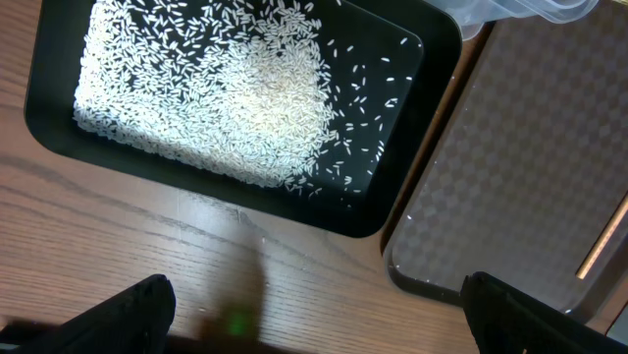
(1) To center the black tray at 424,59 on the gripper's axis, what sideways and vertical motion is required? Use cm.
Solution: 9 to the right, then 4 up
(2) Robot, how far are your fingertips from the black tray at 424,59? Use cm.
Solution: 24
